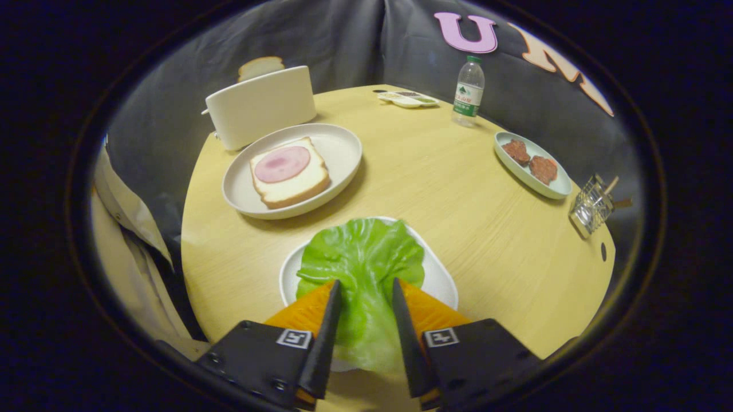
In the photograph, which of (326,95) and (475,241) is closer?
(475,241)

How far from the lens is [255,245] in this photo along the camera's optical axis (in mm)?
179

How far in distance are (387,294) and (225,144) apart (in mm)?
413

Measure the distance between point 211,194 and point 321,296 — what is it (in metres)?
0.286

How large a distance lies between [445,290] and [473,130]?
408 millimetres

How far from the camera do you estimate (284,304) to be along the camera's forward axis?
0.460 ft

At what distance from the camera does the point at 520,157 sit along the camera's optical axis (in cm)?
25.9

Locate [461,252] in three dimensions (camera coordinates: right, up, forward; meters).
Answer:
(0.092, -0.046, 0.173)

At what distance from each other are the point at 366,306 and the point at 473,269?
0.112 meters

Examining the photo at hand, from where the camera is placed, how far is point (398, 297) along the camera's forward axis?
4.58 inches

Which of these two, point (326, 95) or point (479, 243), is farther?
point (326, 95)

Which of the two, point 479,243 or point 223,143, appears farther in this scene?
point 223,143

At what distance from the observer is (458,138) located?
1.046ft

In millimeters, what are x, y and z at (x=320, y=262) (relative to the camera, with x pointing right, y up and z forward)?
(-45, -50, 156)

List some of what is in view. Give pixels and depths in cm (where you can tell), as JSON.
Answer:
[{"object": "wire basket", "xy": [590, 206]}, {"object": "small sauce tray", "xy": [408, 99], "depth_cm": 43.6}, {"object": "round wooden table", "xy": [435, 172], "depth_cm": 25.0}, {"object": "oval dish", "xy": [558, 186]}, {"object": "bread slice", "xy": [289, 186], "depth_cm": 20.3}, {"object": "pink ham round", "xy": [282, 163], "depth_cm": 22.5}]

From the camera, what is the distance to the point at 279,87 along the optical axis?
0.239 m

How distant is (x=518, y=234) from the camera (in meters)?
0.183

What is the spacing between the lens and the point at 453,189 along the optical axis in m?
0.230
